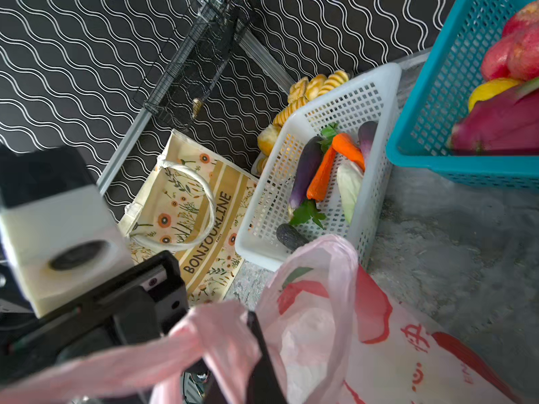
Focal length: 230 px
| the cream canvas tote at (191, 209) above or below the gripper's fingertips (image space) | above |
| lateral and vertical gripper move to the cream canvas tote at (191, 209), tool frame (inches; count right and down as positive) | [-4.5, 6.9] |
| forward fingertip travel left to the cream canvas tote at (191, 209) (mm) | 393 |
